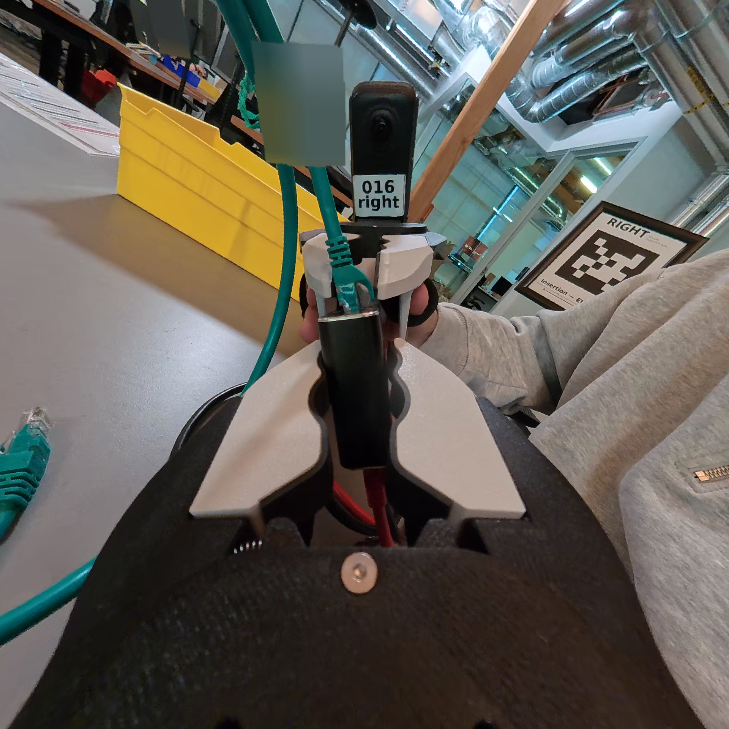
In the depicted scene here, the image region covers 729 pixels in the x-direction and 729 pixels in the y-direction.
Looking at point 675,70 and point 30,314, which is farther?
point 675,70

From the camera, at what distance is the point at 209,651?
0.042m

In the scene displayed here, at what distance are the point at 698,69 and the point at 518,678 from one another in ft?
10.538

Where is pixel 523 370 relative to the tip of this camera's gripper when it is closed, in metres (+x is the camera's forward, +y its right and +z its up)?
(0.238, 0.200, -0.017)

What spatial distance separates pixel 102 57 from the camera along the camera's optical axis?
6.367 ft

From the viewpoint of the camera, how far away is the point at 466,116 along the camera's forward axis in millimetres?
2370

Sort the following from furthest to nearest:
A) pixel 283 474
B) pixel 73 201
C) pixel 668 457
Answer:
pixel 73 201, pixel 668 457, pixel 283 474

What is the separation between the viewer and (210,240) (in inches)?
14.40

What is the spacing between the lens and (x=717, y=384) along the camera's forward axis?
9.44 inches

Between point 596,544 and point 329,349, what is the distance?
0.083 m

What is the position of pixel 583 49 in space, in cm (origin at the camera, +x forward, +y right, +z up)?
(218.4, 156.0, 224.9)

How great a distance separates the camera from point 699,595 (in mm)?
190

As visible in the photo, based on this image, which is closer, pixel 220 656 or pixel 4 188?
pixel 220 656

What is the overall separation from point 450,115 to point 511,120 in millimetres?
1847

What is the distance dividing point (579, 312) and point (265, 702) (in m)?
0.427

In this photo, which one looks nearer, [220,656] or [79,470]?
[220,656]

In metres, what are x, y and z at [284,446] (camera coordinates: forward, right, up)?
(0.077, -0.020, -0.021)

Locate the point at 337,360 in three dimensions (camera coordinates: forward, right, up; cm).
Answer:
(10.5, -0.9, 0.1)

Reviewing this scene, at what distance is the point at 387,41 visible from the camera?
4713 millimetres

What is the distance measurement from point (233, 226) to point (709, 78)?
3068 millimetres

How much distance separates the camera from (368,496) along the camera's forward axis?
12.4cm

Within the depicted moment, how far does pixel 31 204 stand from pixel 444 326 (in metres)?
0.383

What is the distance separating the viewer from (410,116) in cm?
19.7

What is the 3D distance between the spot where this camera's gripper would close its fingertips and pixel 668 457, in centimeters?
26.7

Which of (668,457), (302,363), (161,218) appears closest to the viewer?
(302,363)

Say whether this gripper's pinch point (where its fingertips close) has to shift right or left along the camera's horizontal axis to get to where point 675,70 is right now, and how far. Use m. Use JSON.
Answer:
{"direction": "right", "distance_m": 1.933}

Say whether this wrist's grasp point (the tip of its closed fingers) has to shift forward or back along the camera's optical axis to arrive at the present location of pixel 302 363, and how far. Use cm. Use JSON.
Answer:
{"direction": "back", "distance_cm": 3.5}
